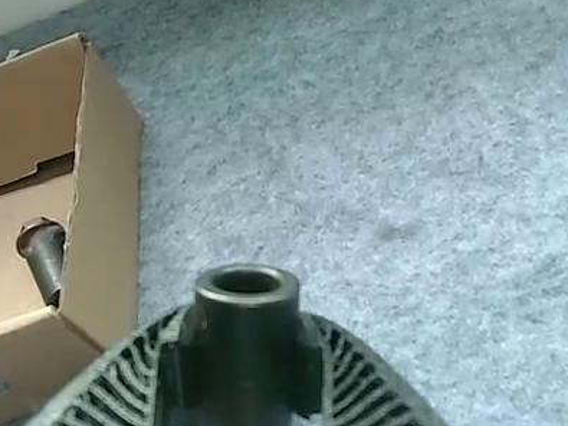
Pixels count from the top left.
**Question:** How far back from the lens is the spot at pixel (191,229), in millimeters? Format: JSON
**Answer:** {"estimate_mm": 272}

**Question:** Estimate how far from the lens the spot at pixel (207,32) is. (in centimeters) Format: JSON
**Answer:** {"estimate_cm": 36.2}

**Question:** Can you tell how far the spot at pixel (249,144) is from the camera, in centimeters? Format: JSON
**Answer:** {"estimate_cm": 29.3}

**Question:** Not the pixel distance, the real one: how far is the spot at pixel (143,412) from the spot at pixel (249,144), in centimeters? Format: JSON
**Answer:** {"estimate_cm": 20.9}

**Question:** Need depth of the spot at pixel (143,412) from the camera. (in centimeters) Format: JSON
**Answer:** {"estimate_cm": 9.2}

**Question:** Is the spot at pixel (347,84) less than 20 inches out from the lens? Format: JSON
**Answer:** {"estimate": true}

